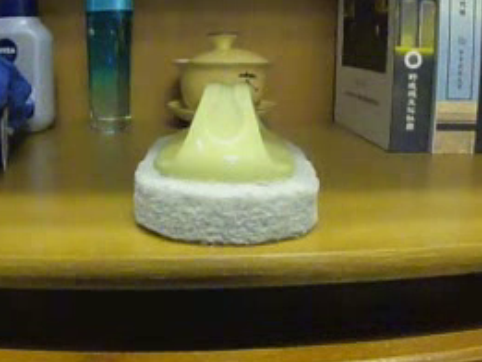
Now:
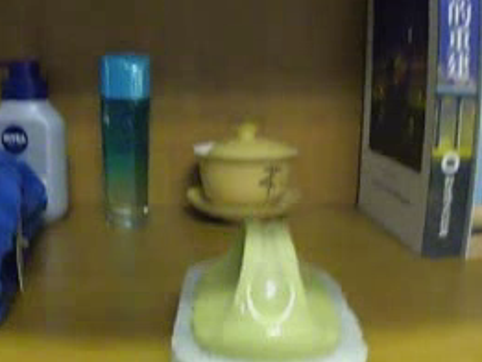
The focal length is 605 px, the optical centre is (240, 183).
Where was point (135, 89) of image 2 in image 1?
[118, 2]
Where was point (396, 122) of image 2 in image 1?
[364, 32]
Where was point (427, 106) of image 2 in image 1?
[390, 8]
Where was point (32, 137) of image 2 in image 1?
[21, 49]
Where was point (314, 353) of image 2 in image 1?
[267, 177]
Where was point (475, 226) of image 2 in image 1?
[440, 121]
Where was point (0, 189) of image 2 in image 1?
out of view
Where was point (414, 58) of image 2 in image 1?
out of view
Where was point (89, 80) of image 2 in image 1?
out of view
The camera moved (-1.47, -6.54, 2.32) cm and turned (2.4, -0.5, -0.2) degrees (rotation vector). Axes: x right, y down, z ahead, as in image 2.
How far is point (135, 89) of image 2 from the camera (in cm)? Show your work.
In image 1: (118, 2)
Lens distortion: too large to triangulate
Estimated depth ≈ 44.5 cm
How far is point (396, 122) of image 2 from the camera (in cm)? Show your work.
In image 1: (364, 32)
Lens distortion: too large to triangulate
Estimated depth ≈ 45.7 cm
